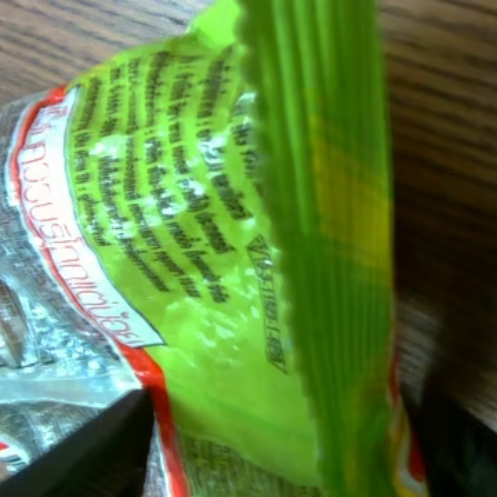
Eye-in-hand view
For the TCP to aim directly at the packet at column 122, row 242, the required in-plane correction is 24 mm to the left and 45 mm up.
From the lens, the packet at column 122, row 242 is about 65 mm away.
